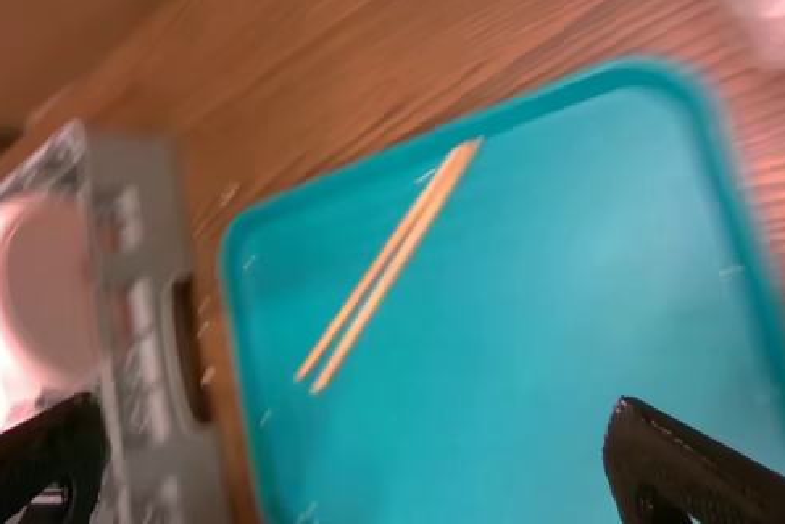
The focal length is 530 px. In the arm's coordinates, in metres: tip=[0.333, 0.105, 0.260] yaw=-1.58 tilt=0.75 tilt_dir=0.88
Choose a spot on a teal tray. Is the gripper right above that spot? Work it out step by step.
Teal tray: pixel (585, 295)
Where the gripper would land: (619, 296)
Gap right in the picture ~ -0.019 m
Gap up in the picture ~ -0.001 m
Picture right, in the arm's axes = (cos(yaw), sin(yaw)) = (cos(-1.58), sin(-1.58)) = (-0.009, -1.000)
Picture up, in the arm's axes = (-sin(yaw), cos(yaw)) = (1.000, -0.009)
Move = gap right * picture right + gap up * picture up = -0.019 * (-0.009, -1.000) + (-0.001) * (1.000, -0.009) = (-0.001, 0.019) m
Target = tip + move = (0.333, 0.105) + (-0.001, 0.019) = (0.332, 0.124) m
Distance to move = sqrt((-0.001)**2 + 0.019**2) = 0.019 m
Lined up (within 0.02 m)? 0.019 < 0.02, so yes
